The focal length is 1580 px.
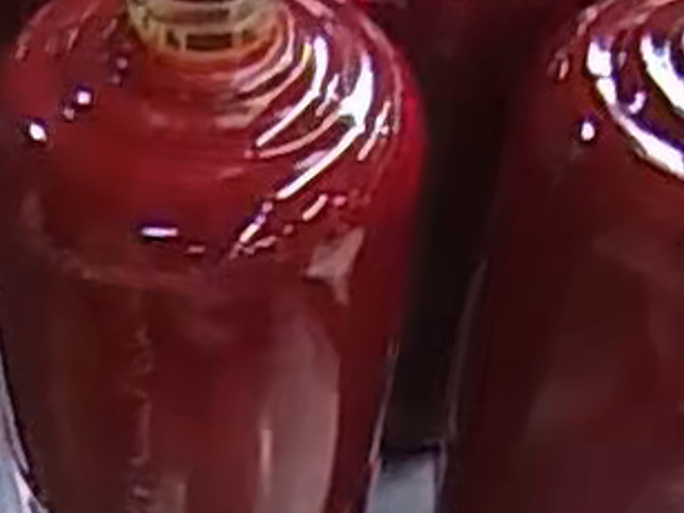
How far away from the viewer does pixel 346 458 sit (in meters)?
0.344

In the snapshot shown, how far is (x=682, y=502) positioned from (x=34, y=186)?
138mm

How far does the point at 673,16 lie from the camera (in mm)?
310

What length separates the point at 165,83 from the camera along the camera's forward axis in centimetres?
27.0

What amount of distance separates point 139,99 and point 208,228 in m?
0.025

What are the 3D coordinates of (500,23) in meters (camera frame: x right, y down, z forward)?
(0.031, -0.046, 0.325)

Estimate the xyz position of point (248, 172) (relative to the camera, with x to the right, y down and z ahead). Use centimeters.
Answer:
(-1.6, -1.4, 26.9)

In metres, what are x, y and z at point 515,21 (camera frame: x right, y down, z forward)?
(0.034, -0.046, 0.322)

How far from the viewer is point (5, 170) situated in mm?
290

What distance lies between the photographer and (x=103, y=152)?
0.895ft

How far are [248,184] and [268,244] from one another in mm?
12

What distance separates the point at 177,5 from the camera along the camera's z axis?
26.6 centimetres

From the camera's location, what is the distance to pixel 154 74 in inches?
10.63

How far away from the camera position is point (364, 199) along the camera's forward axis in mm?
289

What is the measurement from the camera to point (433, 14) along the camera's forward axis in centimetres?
33.2
